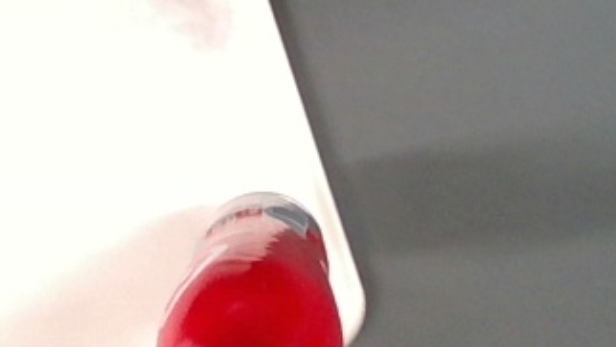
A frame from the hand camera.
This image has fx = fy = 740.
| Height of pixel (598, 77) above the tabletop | 0.000 meters |
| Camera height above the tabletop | 0.370 meters |
